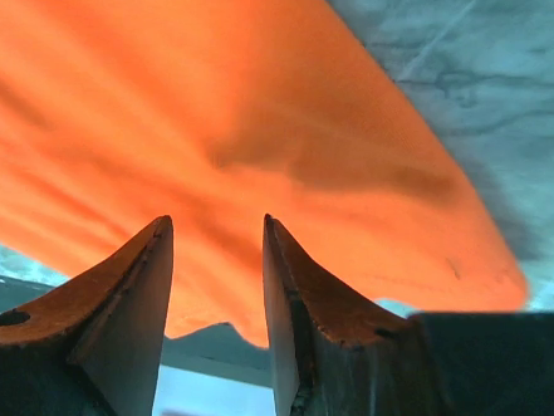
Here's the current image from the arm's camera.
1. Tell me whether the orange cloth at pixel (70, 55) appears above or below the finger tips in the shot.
The orange cloth at pixel (70, 55) appears above the finger tips in the shot.
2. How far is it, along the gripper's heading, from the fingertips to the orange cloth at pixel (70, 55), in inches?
About 1.1 inches, forward only.
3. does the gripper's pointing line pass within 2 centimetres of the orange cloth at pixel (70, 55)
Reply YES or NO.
NO
